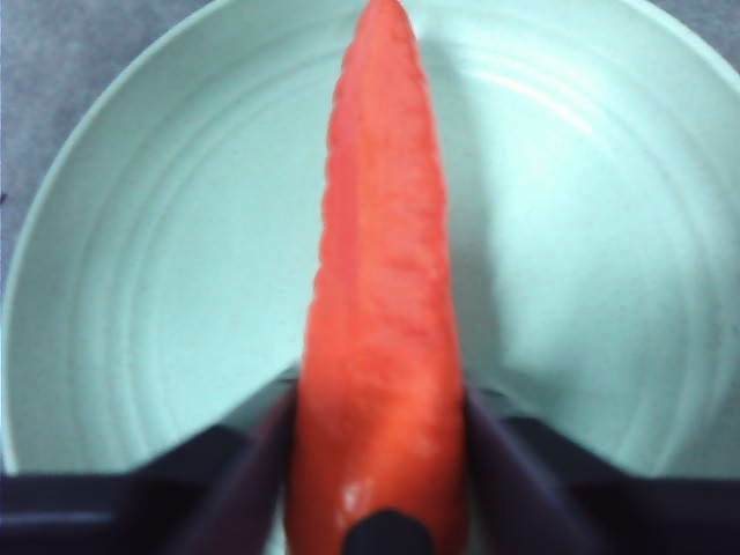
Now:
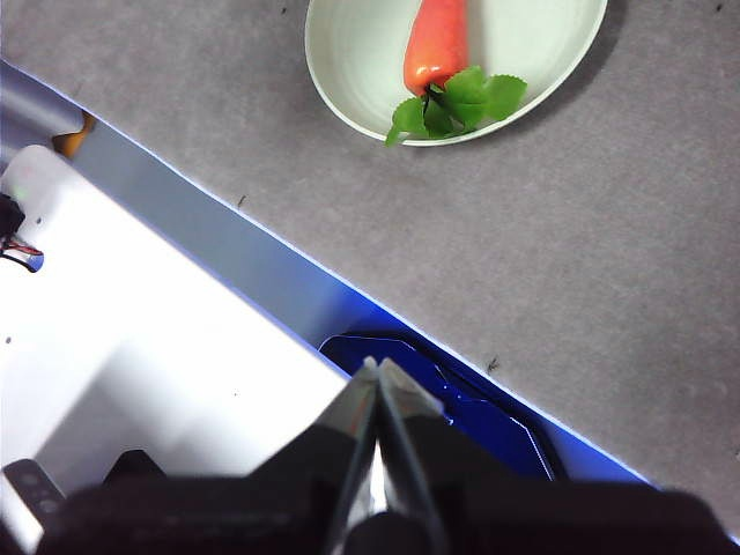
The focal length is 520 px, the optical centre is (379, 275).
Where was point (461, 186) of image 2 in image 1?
out of view
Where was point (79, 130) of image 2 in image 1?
out of view
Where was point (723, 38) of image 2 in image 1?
out of view
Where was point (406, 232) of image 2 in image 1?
out of view
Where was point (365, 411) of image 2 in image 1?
on the gripper
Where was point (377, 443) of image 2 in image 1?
on the gripper
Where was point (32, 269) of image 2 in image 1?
out of view
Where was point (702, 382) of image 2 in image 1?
out of view
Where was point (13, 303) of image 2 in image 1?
out of view
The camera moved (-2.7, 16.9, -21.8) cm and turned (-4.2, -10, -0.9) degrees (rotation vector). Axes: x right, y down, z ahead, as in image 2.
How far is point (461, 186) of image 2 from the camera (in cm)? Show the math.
Same point in image 1: out of view, so can't triangulate
Depth ≈ 34.2 cm
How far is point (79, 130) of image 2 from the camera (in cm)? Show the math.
Same point in image 1: out of view, so can't triangulate
Depth ≈ 167.5 cm
